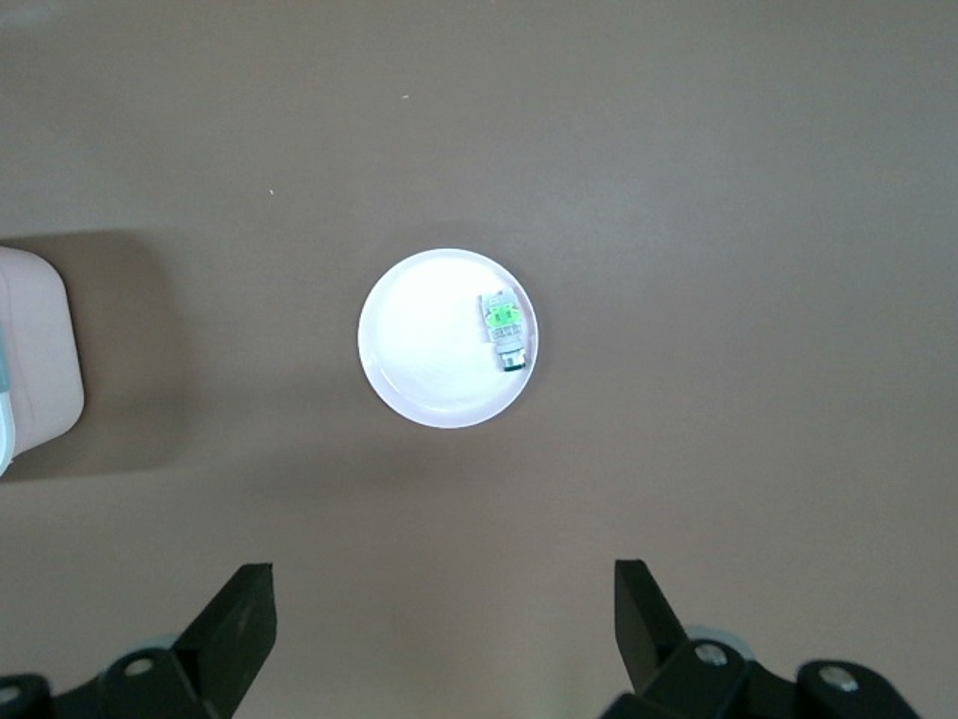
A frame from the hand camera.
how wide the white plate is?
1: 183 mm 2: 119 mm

1

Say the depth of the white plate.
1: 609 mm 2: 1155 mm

1

